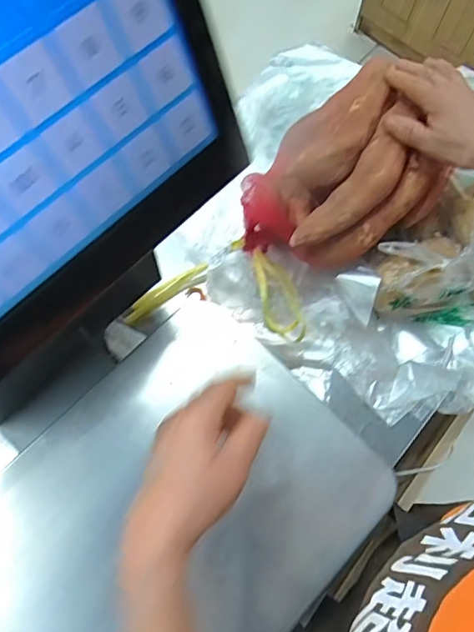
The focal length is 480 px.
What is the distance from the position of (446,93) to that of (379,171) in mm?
103

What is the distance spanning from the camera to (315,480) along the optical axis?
465 mm

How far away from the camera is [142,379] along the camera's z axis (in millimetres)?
487

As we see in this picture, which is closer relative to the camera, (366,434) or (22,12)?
(22,12)

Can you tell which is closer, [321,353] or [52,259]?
[52,259]

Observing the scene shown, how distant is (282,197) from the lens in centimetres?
54.3

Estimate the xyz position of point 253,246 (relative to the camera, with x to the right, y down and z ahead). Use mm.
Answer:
(20, -83, 576)

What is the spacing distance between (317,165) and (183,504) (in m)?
0.343

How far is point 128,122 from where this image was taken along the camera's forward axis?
197 mm

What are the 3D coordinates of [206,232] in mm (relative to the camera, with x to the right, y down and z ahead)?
(-39, -106, 611)

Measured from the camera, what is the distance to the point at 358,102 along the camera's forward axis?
54.2 centimetres

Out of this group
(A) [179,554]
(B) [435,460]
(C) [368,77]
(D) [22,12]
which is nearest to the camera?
(D) [22,12]

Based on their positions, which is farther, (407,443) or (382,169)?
(407,443)

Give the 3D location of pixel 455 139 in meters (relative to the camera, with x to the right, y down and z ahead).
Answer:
(0.211, -0.170, 0.469)

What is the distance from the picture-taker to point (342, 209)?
497 mm

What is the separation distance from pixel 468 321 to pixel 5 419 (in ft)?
1.798

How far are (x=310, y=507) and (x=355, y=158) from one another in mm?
367

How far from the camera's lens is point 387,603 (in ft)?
1.008

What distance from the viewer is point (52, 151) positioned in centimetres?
18.3

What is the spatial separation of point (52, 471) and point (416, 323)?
443 millimetres

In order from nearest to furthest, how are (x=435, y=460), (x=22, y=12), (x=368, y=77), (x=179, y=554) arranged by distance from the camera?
(x=22, y=12) → (x=179, y=554) → (x=368, y=77) → (x=435, y=460)

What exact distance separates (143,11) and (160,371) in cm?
35.4

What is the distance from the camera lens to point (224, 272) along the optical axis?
588 millimetres
